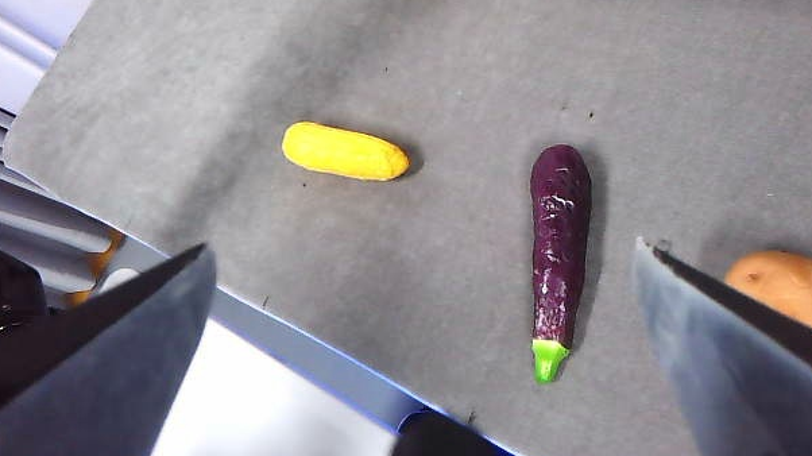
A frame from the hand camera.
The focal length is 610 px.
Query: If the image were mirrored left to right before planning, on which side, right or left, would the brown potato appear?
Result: left
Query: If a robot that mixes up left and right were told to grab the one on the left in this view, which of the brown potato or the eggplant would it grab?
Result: the brown potato
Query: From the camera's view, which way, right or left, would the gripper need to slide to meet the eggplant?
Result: right
